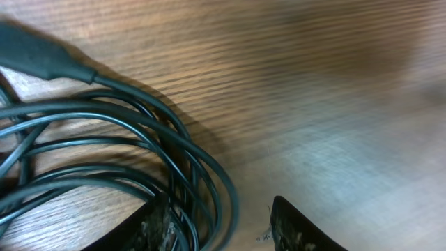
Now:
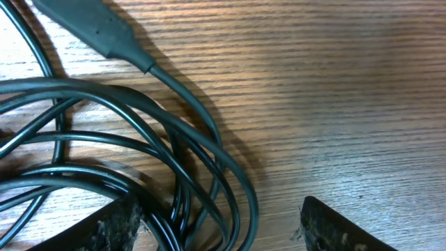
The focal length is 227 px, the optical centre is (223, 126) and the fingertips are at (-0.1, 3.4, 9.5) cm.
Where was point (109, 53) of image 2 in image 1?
[48, 75]
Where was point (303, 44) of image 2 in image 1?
[224, 39]
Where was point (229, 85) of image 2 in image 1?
[165, 86]
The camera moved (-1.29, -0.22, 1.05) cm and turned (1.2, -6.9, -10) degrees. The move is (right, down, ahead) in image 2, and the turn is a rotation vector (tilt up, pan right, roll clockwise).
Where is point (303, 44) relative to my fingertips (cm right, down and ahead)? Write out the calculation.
Match in image 1: (224, 39)
Lens distortion: small
Corrected for the turn = (224, 39) rotated by (-1.2, 6.9, 10) degrees = (266, 47)
Parallax in x = 266 − 303 = -37 px
Pixels from centre = 266 − 223 = 43 px
Depth = (focal length × move right − pixels from centre × move ahead) / parallax = (227 × (-1.29) − 43 × 1.05) / (-37) = (-292.83 − 45.15) / (-37) = -337.98 / (-37) = 9.1 cm
Right of the camera = (x − centre x) × depth / focal length = (303 − 223) × 9.1 / 227 = 3.2 cm
Down from the camera = (y − centre y) × depth / focal length = (44 − 126) × 9.1 / 227 = -3.3 cm
From the fingertips = (right, down, depth) − fingertips = (3.2, -3.3, 9.1) − (-0.1, 3.4, 9.5) = (3.3, -6.7, -0.4) cm
Between the fingers? no
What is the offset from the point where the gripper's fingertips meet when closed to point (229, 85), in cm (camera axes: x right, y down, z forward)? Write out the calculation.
Match in image 1: (165, 86)
Lens distortion: small
Corrected for the turn = (165, 86) rotated by (-1.2, 6.9, 10) degrees = (201, 85)
Parallax in x = 201 − 229 = -28 px
Pixels from centre = 201 − 223 = -22 px
Depth = (focal length × move right − pixels from centre × move ahead) / parallax = (227 × (-1.29) − (-22) × 1.05) / (-28) = (-292.83 − (-23.1)) / (-28) = -269.73 / (-28) = 9.6 cm
Right of the camera = (x − centre x) × depth / focal length = (229 − 223) × 9.6 / 227 = 0.3 cm
Down from the camera = (y − centre y) × depth / focal length = (85 − 126) × 9.6 / 227 = -1.7 cm
From the fingertips = (right, down, depth) − fingertips = (0.3, -1.7, 9.6) − (-0.1, 3.4, 9.5) = (0.4, -5.1, 0.1) cm
Between the fingers? no
